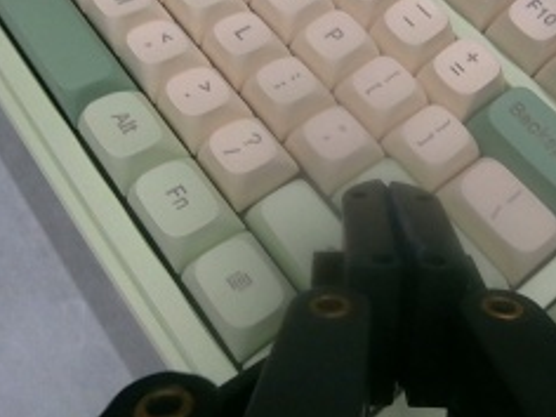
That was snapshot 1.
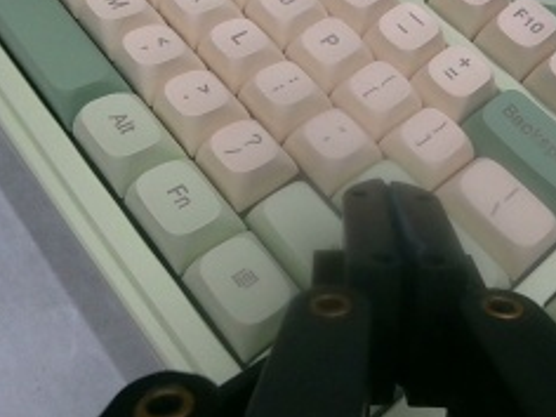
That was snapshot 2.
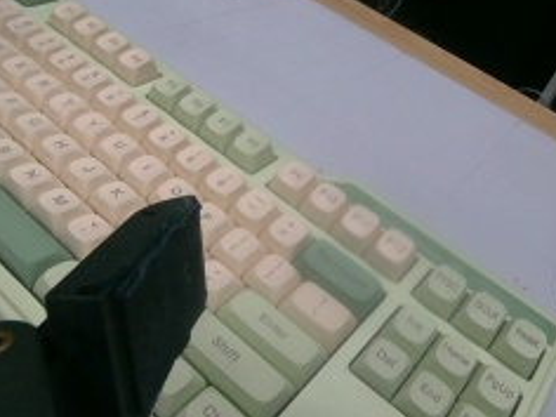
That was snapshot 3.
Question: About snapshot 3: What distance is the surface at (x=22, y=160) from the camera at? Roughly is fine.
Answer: Approximately 23cm

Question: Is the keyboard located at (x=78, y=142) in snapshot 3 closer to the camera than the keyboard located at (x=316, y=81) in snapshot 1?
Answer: No

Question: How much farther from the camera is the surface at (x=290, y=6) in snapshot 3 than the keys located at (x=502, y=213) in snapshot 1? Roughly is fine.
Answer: 37cm

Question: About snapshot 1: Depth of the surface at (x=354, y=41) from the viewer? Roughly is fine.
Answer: Approximately 13cm

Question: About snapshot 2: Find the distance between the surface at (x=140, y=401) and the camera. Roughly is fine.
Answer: Approximately 6cm

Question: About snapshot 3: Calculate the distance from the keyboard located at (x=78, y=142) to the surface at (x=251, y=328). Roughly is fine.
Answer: Approximately 12cm

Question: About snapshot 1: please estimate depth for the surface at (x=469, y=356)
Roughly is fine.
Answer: Approximately 7cm

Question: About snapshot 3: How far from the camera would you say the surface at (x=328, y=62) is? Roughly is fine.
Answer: Approximately 41cm

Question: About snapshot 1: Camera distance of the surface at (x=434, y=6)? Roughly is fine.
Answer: Approximately 13cm

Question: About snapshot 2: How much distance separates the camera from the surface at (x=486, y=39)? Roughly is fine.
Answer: Approximately 14cm

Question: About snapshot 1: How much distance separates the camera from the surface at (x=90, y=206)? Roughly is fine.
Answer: Approximately 12cm

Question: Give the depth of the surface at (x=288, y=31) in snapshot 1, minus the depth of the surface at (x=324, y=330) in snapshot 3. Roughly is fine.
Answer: -5cm

